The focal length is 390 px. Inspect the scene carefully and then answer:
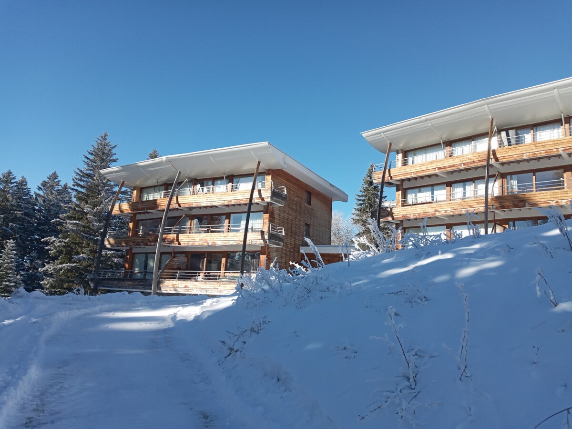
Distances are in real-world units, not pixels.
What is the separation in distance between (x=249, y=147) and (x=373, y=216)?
435 inches

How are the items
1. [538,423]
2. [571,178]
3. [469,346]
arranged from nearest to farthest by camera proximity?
[538,423] < [469,346] < [571,178]

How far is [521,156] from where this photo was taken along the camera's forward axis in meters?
22.9

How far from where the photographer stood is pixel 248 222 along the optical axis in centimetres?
2597

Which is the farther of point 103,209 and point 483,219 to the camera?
point 103,209

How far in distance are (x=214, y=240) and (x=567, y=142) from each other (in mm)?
23131

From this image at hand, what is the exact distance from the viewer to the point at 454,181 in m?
27.1

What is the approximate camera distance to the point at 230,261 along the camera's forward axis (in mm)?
30578

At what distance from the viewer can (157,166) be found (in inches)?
1261

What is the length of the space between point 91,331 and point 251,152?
20.3 m

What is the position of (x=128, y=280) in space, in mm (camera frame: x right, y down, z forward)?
(-13019, 5495, 32125)

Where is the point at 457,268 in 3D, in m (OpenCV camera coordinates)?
(2.31, 0.72, 5.23)

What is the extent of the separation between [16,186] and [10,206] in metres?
4.59

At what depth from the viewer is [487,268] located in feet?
15.9

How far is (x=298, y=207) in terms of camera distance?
3234 cm

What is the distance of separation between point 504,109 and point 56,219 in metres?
40.6

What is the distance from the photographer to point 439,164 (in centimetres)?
2611

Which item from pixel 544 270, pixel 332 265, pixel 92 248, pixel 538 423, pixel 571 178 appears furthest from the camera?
pixel 92 248

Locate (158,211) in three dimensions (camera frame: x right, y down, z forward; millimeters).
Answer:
(-11359, -275, 34500)

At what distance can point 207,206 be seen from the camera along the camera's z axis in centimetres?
3111

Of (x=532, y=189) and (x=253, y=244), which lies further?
(x=253, y=244)

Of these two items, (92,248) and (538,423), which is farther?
(92,248)

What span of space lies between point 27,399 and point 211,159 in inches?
1030
